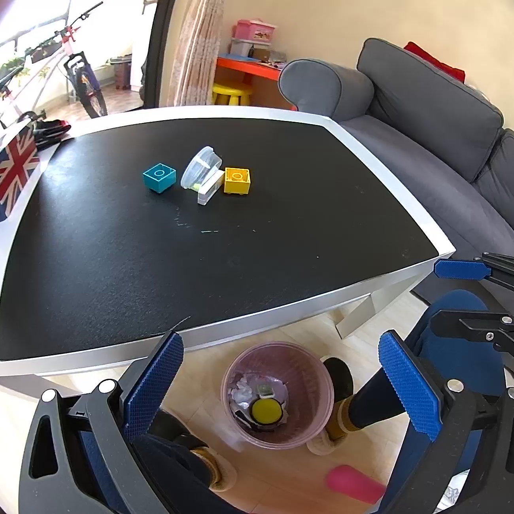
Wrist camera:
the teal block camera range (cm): 25.7
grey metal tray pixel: Not visible.
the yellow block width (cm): 3.4
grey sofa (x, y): (417, 131)
